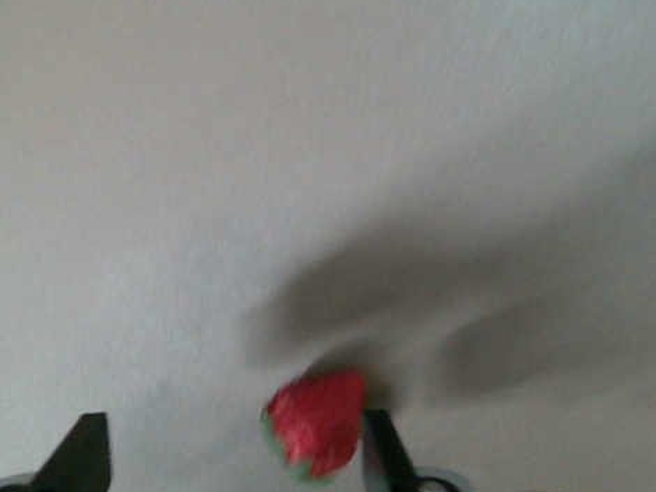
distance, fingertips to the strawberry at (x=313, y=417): 2.4 cm.
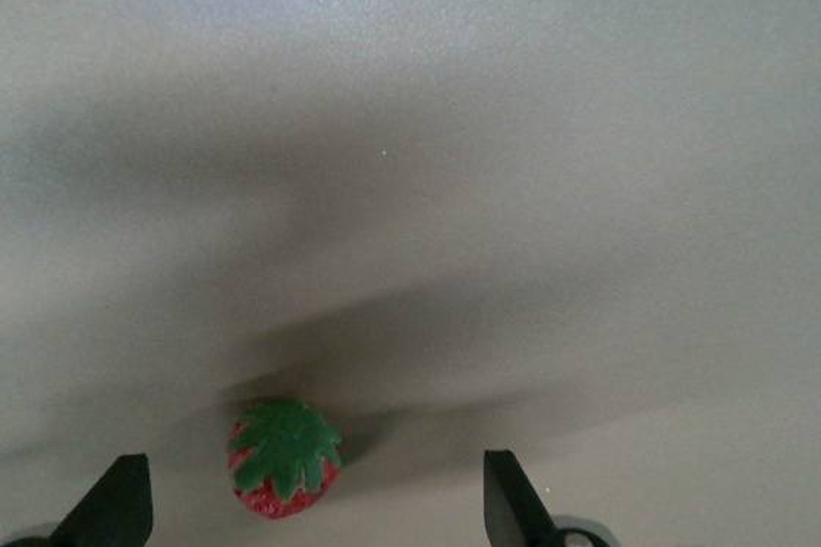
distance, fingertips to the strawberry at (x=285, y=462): 1.7 cm.
